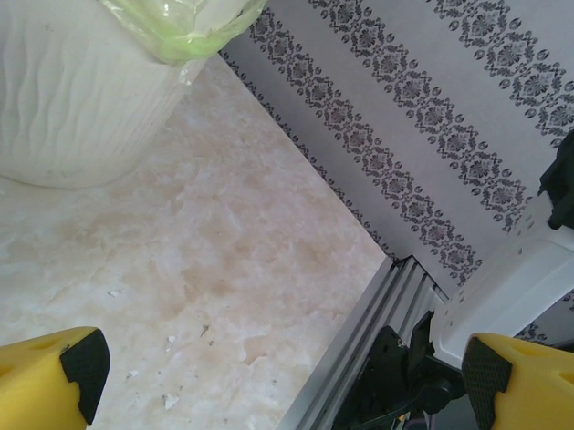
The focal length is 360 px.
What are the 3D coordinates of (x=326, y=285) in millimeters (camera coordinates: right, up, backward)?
(58, -106, -537)

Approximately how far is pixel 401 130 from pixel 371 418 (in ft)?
1.542

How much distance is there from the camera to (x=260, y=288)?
1.510ft

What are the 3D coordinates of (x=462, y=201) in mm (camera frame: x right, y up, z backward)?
(314, 24, -644)

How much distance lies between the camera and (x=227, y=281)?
17.16 inches

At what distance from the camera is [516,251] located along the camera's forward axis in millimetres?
298

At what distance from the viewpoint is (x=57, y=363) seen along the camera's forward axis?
0.073 metres

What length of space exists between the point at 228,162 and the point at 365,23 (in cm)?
34.4

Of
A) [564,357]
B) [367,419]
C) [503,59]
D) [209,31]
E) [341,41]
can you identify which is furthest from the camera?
[341,41]

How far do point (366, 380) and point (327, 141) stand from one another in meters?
0.455

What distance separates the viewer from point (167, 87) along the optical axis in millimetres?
306

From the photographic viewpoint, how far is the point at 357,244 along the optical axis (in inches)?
25.22

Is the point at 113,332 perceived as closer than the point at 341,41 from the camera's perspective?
Yes

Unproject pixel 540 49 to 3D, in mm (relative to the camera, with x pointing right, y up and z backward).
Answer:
(361, 236, -512)

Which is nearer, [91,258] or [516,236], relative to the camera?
[516,236]

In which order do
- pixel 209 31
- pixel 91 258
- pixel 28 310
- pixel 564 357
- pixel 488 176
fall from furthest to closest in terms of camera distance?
pixel 488 176 → pixel 91 258 → pixel 28 310 → pixel 209 31 → pixel 564 357

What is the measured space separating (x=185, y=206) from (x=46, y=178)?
0.510ft

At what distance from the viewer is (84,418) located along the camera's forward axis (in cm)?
8.3

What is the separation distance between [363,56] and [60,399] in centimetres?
67.6

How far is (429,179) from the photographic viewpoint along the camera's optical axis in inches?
25.97

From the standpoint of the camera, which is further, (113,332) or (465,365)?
(113,332)

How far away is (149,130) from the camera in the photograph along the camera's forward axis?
36.1 centimetres

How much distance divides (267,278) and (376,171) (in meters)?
0.349
